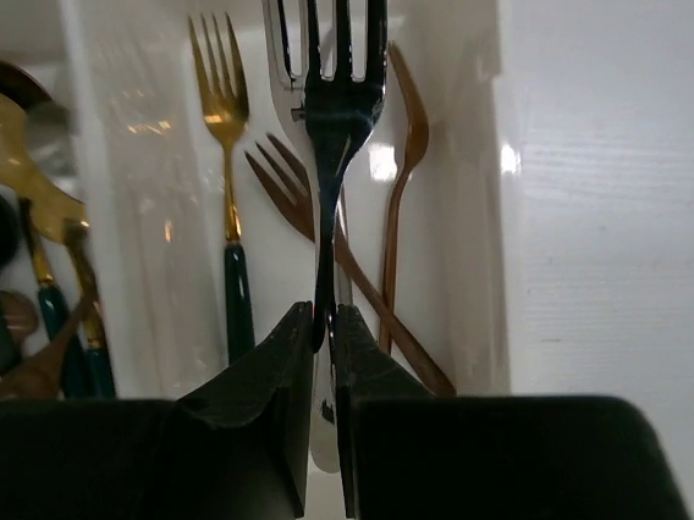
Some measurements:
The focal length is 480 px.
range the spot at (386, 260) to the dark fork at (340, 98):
0.139 metres
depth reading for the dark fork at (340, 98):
0.118 metres
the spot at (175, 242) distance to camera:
0.211 metres
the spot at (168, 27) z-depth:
0.212 metres
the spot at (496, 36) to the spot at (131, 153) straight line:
0.136 metres
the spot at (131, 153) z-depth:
0.179 metres
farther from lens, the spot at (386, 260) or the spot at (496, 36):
the spot at (386, 260)
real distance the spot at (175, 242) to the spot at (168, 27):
0.096 metres
